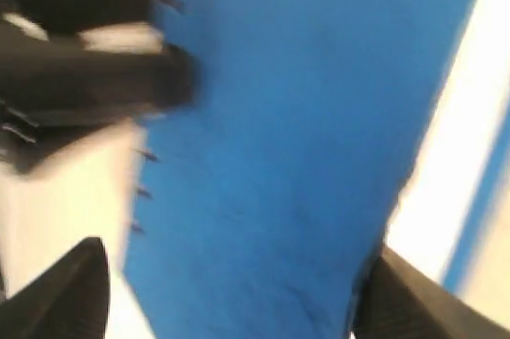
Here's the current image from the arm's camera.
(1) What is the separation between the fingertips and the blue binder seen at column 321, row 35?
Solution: approximately 6.1 centimetres
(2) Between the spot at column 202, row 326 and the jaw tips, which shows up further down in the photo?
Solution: the spot at column 202, row 326
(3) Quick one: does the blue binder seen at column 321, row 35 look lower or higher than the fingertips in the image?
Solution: higher
